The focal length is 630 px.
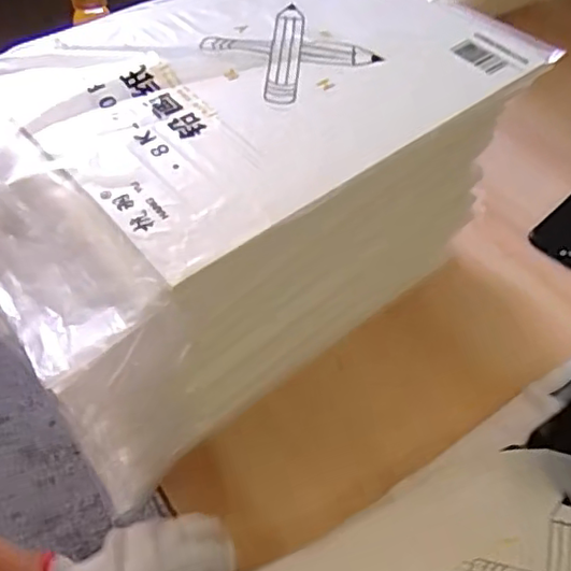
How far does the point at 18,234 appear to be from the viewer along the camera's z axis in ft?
1.400

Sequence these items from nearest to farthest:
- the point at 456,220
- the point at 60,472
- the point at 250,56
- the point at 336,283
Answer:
the point at 250,56 < the point at 336,283 < the point at 456,220 < the point at 60,472

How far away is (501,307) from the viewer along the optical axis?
0.731m

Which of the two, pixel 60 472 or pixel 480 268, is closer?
pixel 480 268

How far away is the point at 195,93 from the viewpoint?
1.566ft

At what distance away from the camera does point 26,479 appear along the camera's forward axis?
1.354 m

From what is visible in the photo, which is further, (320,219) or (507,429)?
(507,429)

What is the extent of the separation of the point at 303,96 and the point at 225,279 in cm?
16.8

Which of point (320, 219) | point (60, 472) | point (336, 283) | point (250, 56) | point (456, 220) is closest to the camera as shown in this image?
point (320, 219)

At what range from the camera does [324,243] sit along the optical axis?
19.01 inches

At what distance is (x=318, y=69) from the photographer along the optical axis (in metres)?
0.506

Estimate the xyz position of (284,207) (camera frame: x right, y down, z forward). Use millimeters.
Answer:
(-1, -50, 409)

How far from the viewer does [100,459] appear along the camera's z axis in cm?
56.5

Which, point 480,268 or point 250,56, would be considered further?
point 480,268

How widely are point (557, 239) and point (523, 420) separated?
0.874ft

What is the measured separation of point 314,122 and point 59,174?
0.181 m

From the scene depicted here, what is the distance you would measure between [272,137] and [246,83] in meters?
0.061

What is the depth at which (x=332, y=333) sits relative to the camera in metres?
0.634

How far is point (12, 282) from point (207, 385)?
0.557 feet

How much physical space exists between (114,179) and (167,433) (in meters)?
0.213

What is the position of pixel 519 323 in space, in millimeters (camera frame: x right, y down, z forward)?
(270, 44, 726)

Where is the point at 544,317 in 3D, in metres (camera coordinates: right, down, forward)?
(0.301, 0.038, 0.731)

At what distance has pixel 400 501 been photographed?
541 millimetres
